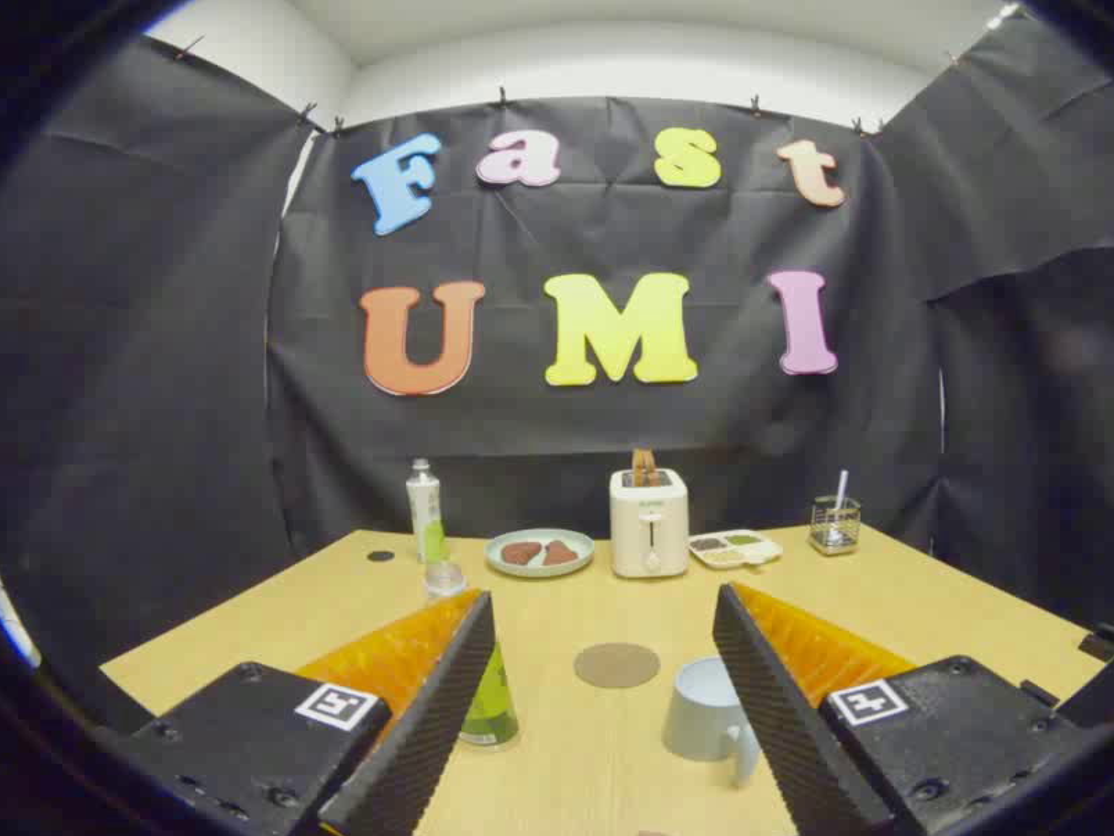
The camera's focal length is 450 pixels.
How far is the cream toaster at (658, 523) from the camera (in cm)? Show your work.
True size ≈ 11.9 cm
Opposite edges: (611, 523), (687, 523)
Apparent size = 687 - 611 = 76 px
Distance from the camera = focal length · true size / apparent size = 450 · 11.9 / 76 = 70.5 cm
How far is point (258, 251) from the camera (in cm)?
80.4
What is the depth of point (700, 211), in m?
1.02
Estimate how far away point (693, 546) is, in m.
0.77
